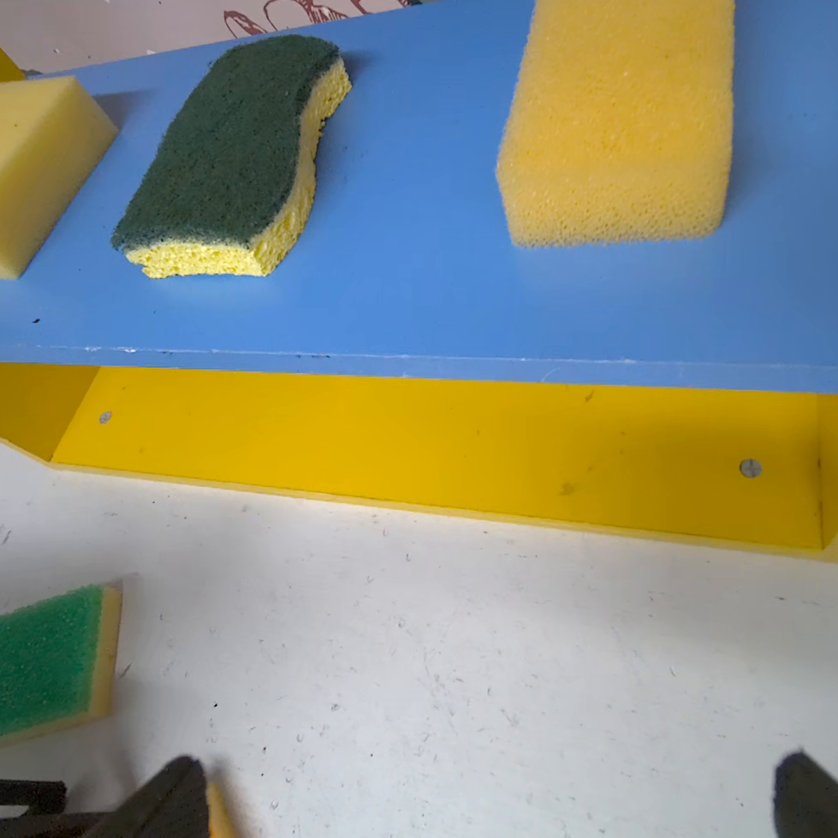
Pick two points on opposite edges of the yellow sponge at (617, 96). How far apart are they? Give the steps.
True size ≈ 6.8 cm
Edges: (515, 94), (732, 99)
Apparent size = √((732 - 515)² + (99 - 94)²) = 217 px
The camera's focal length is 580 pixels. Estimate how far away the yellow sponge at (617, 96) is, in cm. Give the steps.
Depth = focal length · true size / apparent size = 580 · 6.8 / 217 = 18.2 cm
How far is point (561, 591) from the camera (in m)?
0.29
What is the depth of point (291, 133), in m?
0.23
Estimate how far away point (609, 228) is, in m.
0.19
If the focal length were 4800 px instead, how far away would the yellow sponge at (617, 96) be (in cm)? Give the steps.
Depth = focal length · true size / apparent size = 4800 · 6.8 / 217 = 150.4 cm
